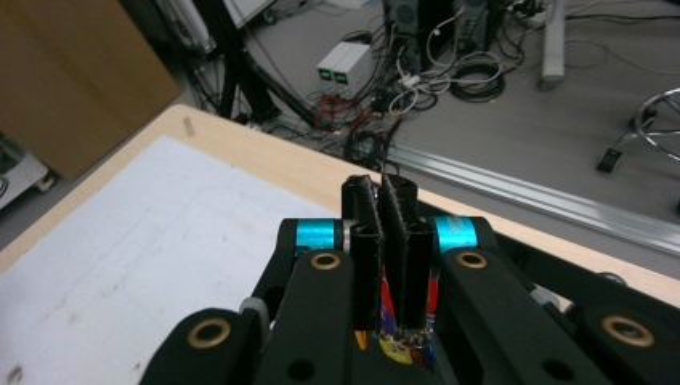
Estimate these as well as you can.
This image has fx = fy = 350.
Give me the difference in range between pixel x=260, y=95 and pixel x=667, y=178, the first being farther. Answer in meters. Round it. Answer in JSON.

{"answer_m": 0.50}

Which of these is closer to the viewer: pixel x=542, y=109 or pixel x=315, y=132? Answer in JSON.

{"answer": "pixel x=542, y=109"}

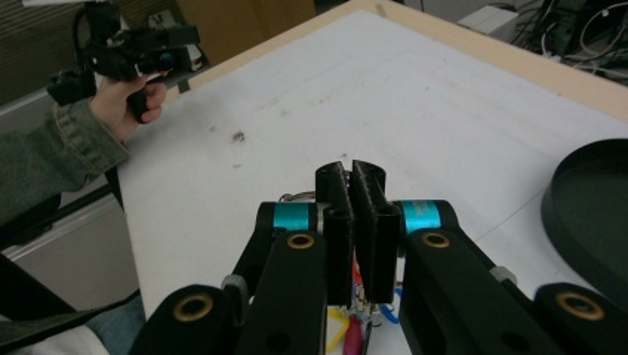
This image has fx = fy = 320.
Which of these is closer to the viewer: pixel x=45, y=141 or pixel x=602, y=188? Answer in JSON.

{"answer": "pixel x=602, y=188"}

